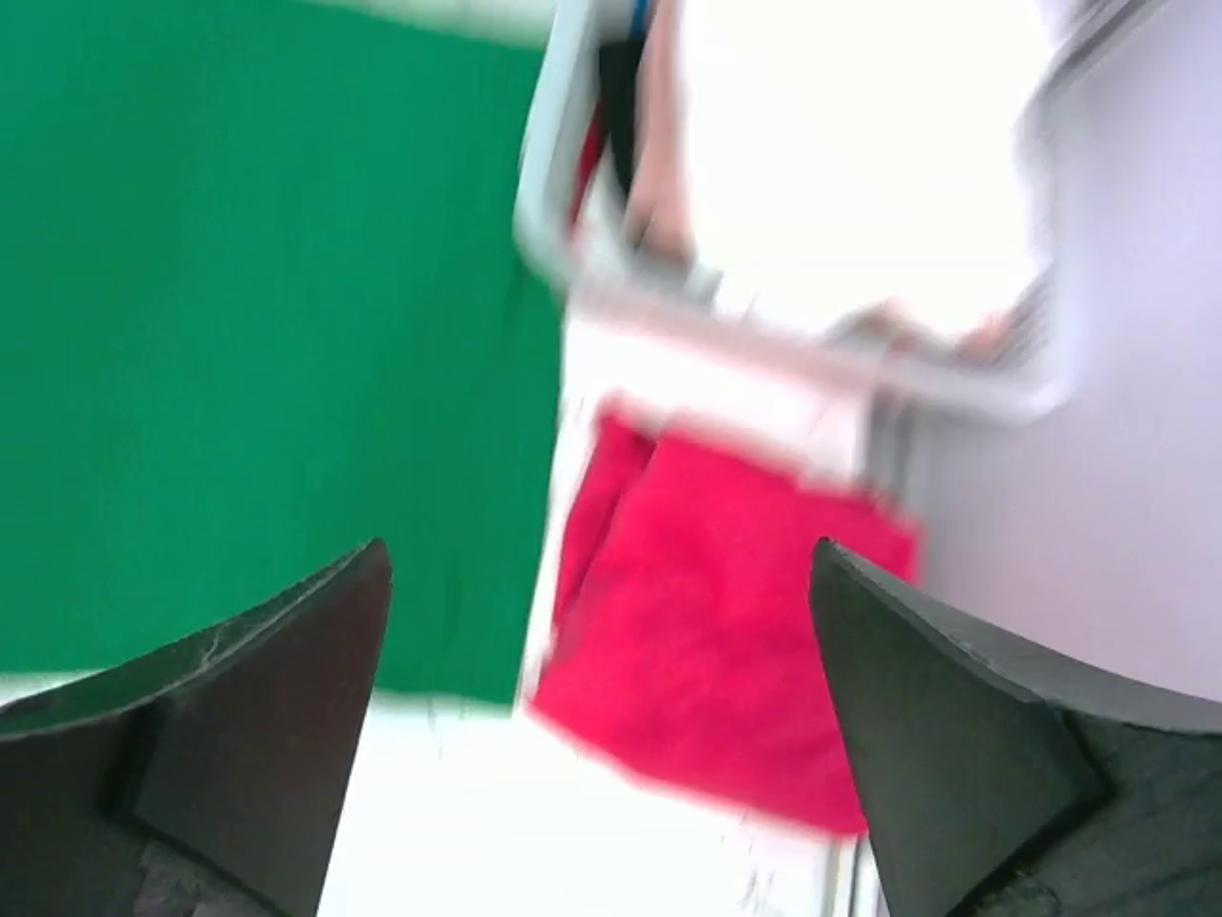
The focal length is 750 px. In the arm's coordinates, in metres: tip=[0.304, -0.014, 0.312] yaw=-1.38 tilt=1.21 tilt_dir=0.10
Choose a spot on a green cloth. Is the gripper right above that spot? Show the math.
Green cloth: pixel (281, 335)
Going straight down, the gripper lands at: (476, 665)
Error right in the picture ≈ -0.123 m
Error up in the picture ≈ 0.185 m
Picture right, in the arm's axes = (cos(yaw), sin(yaw)) = (cos(-1.38), sin(-1.38)) = (0.190, -0.982)
Picture up, in the arm's axes = (-sin(yaw), cos(yaw)) = (0.982, 0.190)
Move = error right × picture right + error up × picture up = -0.123 × (0.190, -0.982) + 0.185 × (0.982, 0.190) = (0.158, 0.156) m
Target = tip + move = (0.304, -0.014) + (0.158, 0.156) = (0.462, 0.142) m
Length of the move = √(0.158² + 0.156²) = 0.222 m
Lined up (within 0.02 m)? 0.222 ≥ 0.02, so no
